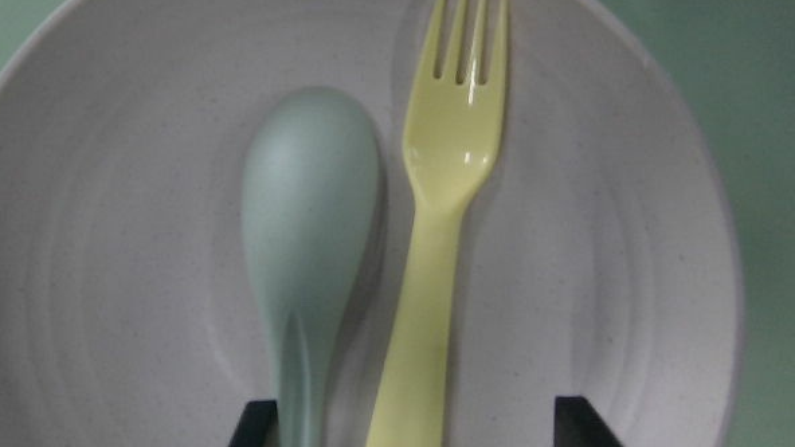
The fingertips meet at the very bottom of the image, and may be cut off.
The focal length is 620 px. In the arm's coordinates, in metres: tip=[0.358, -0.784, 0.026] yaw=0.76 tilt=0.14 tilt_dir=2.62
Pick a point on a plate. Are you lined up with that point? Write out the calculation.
Plate: at (104, 355)
Going straight down, the gripper lands at: (414, 422)
Gap right in the image ≈ -0.085 m
Gap up in the image ≈ 0.018 m
Image right, in the arm's axes = (cos(yaw), sin(yaw)) = (cos(0.76), sin(0.76)) = (0.725, 0.689)
Image up, in the arm's axes = (-sin(yaw), cos(yaw)) = (-0.689, 0.725)
Move = gap right × image right + gap up × image up = -0.085 × (0.725, 0.689) + 0.018 × (-0.689, 0.725) = (-0.074, -0.046) m
Goal = tip + move = (0.358, -0.784) + (-0.074, -0.046) = (0.284, -0.830) m
Distance to move = √((-0.074)² + (-0.046)²) = 0.087 m
Lined up (within 0.02 m)? 0.087 ≥ 0.02, so no
